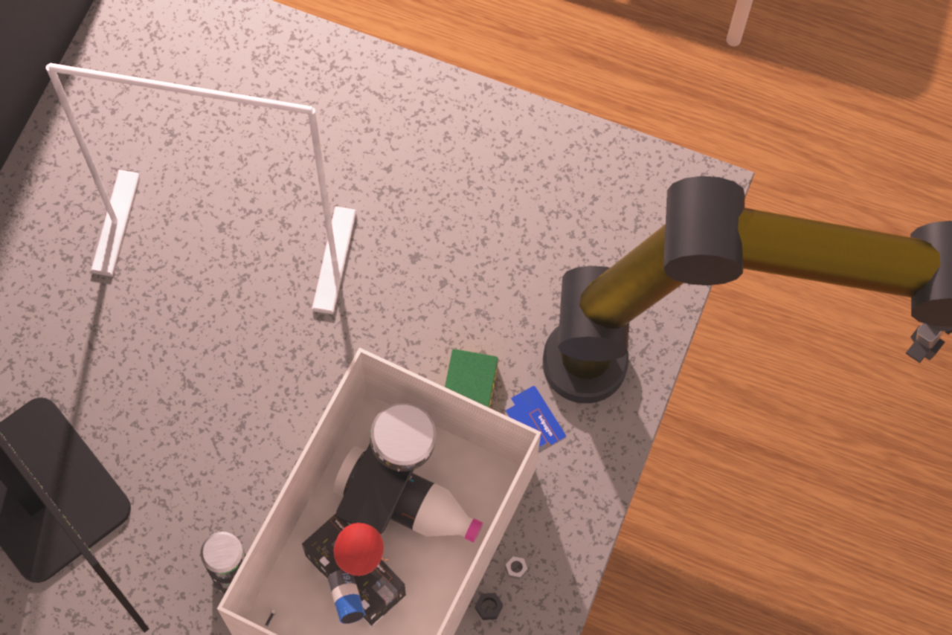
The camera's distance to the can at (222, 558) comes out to 2.3 m.
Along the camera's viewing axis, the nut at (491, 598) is 2.4 m out.
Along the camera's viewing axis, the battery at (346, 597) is 2.3 m out.
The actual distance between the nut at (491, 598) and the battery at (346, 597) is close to 0.2 m.
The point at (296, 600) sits 2.4 m from the camera.
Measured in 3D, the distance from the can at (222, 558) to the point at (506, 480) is 0.4 m.
